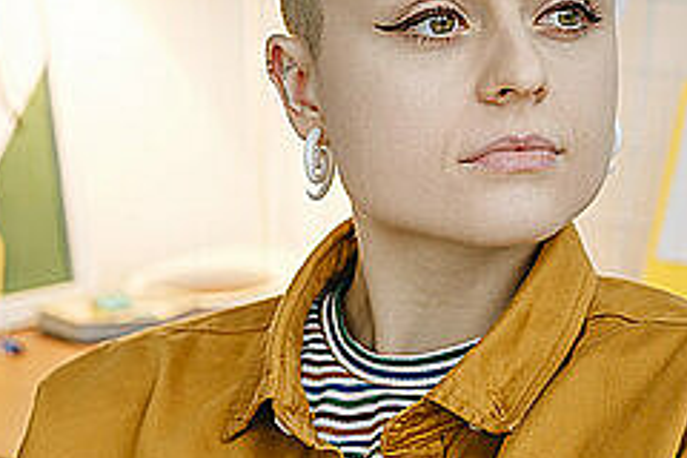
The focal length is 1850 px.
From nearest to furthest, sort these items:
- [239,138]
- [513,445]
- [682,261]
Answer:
[513,445] → [682,261] → [239,138]

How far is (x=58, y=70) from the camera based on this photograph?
6.74 ft

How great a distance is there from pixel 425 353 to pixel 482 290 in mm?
55

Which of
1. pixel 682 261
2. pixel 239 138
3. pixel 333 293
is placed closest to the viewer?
pixel 333 293

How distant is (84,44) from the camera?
2090mm

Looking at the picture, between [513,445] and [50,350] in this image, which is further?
[50,350]

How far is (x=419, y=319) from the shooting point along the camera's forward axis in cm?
118

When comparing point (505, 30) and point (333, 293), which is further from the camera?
point (333, 293)

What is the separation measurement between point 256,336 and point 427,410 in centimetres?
20

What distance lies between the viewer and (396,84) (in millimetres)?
1085

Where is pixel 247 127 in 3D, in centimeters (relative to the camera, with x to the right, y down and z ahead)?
(-12, -13, 230)

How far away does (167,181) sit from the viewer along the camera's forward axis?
222 cm

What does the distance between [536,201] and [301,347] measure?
225 mm

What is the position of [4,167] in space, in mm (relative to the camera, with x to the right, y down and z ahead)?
(-353, -66, 1988)

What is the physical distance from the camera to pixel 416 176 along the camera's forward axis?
1090 mm

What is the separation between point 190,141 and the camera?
224cm

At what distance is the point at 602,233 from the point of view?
1.97 meters

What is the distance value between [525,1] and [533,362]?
8.4 inches

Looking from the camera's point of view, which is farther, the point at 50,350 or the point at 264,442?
the point at 50,350

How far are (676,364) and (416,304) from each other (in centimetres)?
19

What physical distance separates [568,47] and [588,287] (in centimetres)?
15

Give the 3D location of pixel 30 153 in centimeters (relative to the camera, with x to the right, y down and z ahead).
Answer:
(-33, -8, 202)

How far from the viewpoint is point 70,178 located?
81.1 inches
